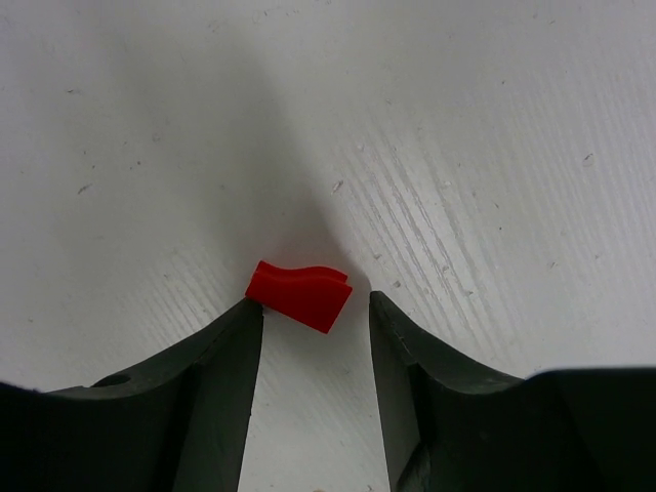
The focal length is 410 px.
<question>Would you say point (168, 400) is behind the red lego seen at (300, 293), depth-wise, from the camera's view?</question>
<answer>no</answer>
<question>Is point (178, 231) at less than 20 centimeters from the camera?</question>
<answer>yes</answer>
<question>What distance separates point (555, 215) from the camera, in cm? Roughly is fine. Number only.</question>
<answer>15</answer>
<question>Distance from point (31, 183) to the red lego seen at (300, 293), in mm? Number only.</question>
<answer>99</answer>
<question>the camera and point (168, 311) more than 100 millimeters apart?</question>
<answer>yes</answer>
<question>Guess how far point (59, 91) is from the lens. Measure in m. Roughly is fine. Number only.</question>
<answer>0.13</answer>
